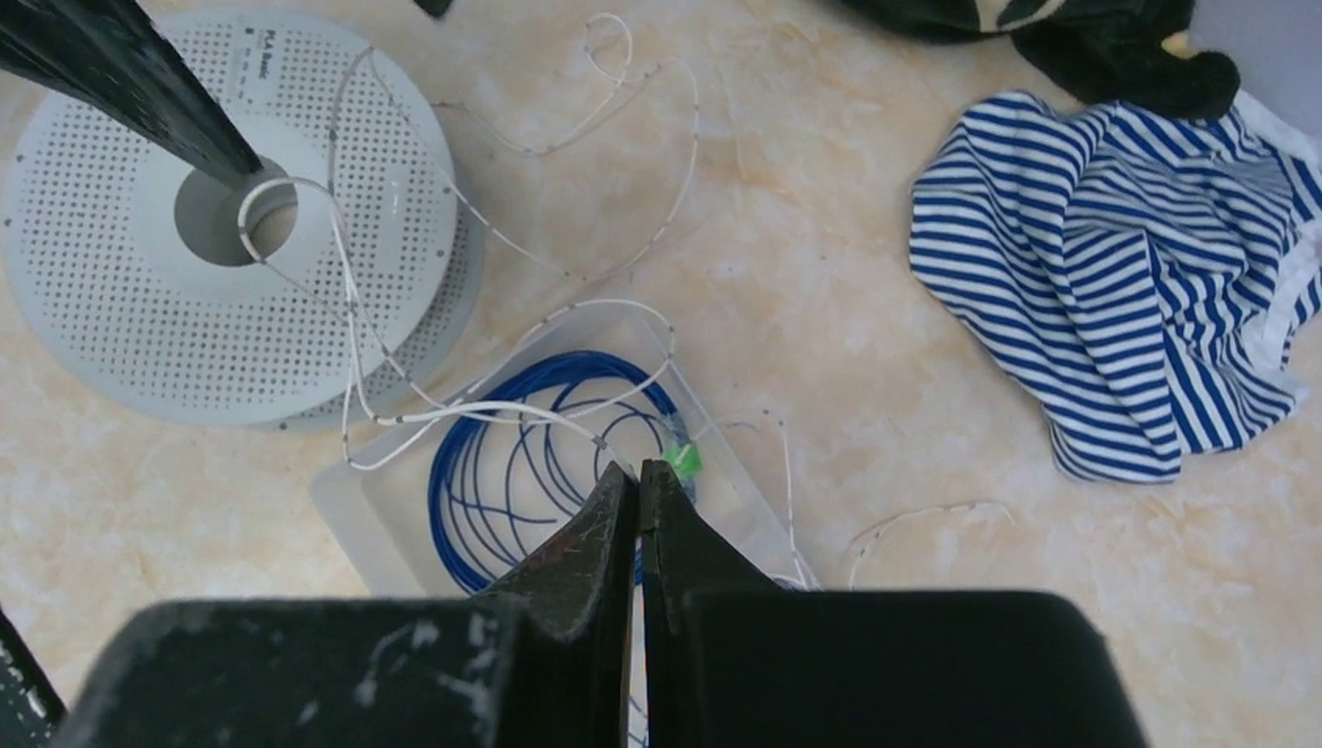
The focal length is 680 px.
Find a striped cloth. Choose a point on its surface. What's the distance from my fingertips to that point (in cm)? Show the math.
Where the fingertips would meet: at (643, 471), depth ≈ 14.9 cm
Striped cloth: at (1123, 265), depth ≈ 34.8 cm
Ahead = object depth − fingertip depth = 34.8 − 14.9 = 19.9 cm
Right of the fingertips ≈ 24.5 cm
Down from the fingertips ≈ -7.9 cm
Distance = √(ahead² + right² + down²) = √(19.9² + 24.5² + (-7.9)²) = 32.5 cm
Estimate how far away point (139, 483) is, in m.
0.35
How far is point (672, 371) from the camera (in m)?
0.37
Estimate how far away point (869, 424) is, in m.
0.38
